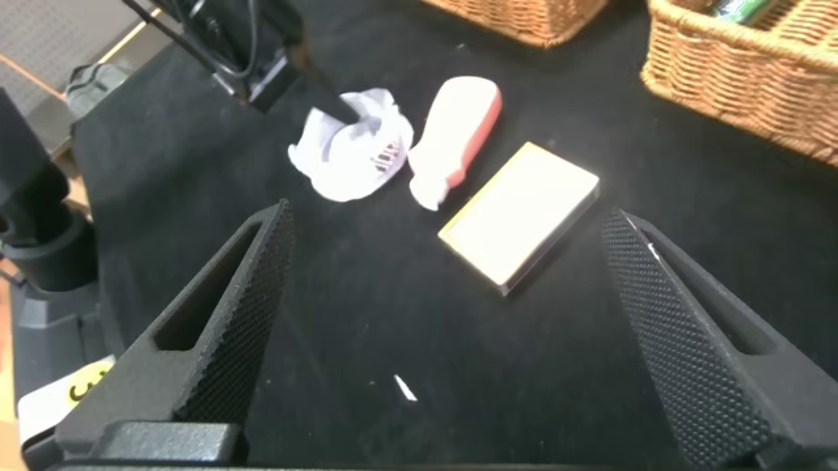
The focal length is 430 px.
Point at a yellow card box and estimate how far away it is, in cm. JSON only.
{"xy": [521, 208], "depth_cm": 28.4}
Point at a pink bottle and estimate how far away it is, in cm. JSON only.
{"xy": [451, 131], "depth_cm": 32.7}
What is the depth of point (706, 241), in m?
0.245
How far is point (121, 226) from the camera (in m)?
0.487
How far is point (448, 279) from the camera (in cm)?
30.0
